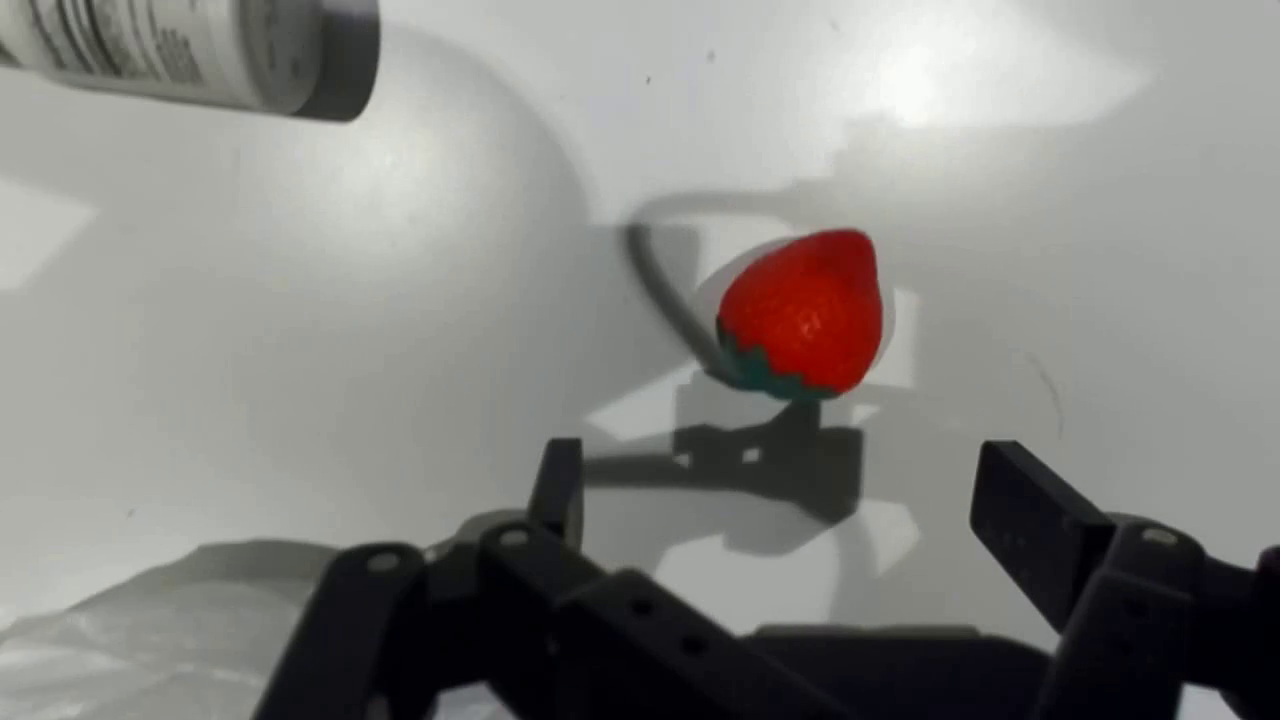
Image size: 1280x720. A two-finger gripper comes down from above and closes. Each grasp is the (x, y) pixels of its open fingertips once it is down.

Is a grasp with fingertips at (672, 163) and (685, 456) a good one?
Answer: No

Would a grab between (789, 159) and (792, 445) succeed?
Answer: Yes

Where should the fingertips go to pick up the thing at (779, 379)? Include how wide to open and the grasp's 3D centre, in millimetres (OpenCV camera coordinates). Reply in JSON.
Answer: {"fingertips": [[707, 389], [892, 211]], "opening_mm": 74, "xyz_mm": [46, -18, 217]}

